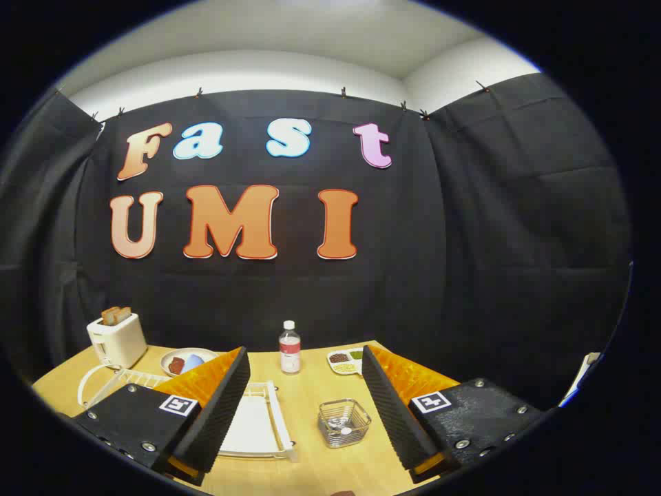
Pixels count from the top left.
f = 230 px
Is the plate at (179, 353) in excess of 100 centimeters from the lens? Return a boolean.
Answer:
False
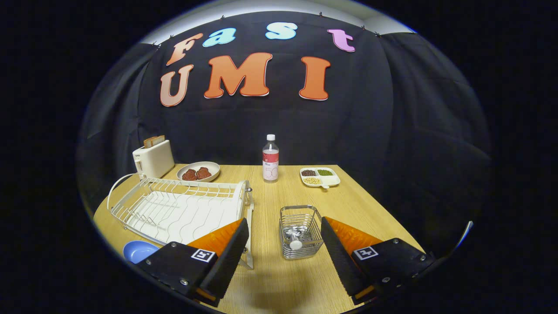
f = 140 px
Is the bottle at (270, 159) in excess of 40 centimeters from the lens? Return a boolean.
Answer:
True
